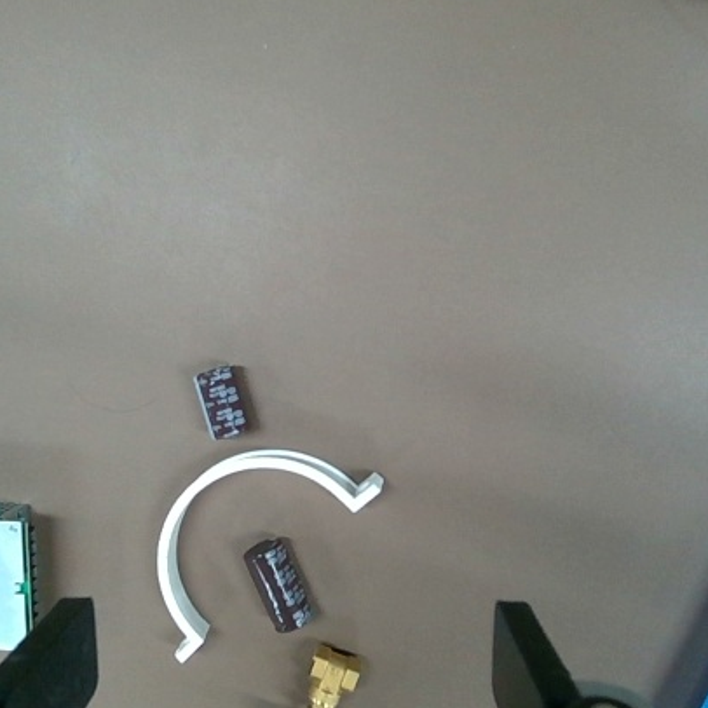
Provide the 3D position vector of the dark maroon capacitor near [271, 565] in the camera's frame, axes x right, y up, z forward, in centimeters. (-4.6, -12.9, 47.4)
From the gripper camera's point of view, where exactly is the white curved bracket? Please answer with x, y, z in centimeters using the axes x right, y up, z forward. (-0.8, -6.4, 46.9)
